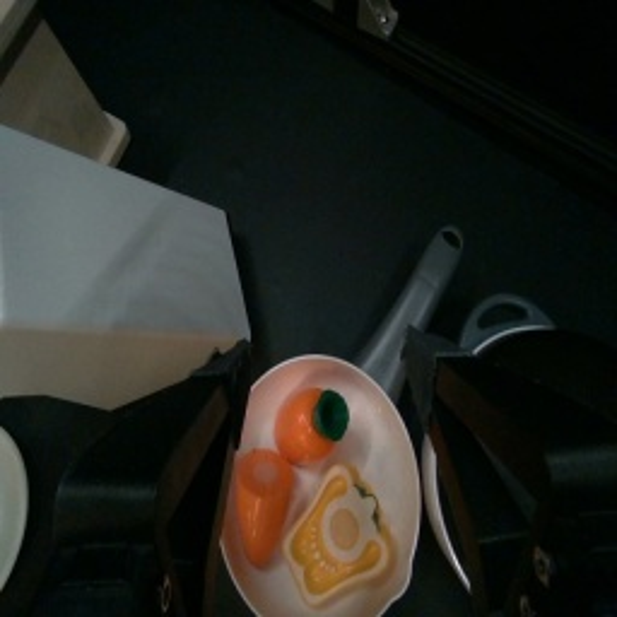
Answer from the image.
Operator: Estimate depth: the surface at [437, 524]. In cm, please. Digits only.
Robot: 20.1
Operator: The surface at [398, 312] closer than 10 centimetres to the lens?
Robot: no
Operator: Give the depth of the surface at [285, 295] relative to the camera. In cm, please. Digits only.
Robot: 29.1
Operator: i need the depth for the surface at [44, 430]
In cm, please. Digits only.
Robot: 27.6
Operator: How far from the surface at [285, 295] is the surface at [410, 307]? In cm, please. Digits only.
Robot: 9.5
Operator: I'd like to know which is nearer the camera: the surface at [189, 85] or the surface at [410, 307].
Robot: surface at [410, 307]
